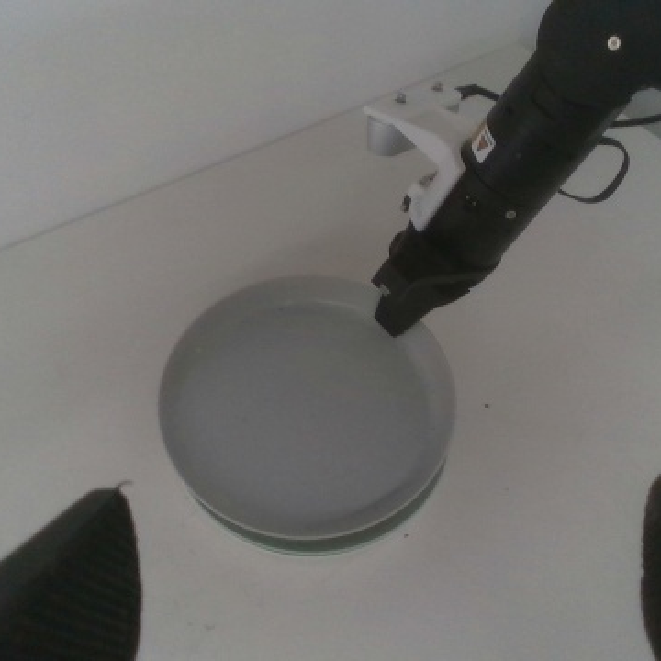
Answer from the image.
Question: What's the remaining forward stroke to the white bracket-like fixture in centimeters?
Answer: 37.6

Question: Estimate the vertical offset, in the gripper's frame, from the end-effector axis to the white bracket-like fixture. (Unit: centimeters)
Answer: up: 0.4

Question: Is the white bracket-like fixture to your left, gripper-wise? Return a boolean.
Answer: False

